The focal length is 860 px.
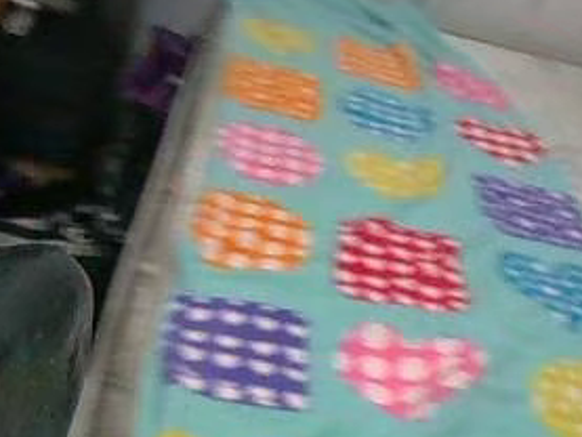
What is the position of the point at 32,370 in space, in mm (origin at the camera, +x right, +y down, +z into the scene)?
(-24, 14, 80)

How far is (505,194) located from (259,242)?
13.83 inches

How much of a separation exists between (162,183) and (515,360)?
411 mm

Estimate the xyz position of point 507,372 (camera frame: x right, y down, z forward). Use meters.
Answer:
(0.186, 0.133, 0.723)

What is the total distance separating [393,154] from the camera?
1.018 metres

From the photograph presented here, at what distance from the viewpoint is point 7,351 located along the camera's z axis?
0.074m

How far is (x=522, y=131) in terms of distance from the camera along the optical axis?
1.184m

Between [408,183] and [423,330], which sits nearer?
[423,330]

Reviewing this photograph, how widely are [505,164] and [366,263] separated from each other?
1.149 ft

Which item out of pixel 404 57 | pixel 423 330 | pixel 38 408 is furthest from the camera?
pixel 404 57

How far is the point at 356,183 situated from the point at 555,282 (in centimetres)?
23.6

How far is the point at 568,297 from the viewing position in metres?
0.850

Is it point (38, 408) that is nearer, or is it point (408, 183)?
point (38, 408)

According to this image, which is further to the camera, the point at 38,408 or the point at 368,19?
the point at 368,19

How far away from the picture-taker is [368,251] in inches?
32.82

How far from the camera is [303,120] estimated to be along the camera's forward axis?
1030 millimetres

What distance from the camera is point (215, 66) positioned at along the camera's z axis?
3.574ft

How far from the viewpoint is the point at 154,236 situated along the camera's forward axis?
79.9 cm

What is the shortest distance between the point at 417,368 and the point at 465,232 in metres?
0.247

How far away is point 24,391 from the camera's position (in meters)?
0.077

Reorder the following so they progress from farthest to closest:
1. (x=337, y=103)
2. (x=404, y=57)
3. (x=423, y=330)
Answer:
(x=404, y=57) → (x=337, y=103) → (x=423, y=330)

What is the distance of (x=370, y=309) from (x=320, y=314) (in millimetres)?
50

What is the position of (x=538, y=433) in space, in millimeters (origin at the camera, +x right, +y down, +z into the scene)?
(197, 171, 668)
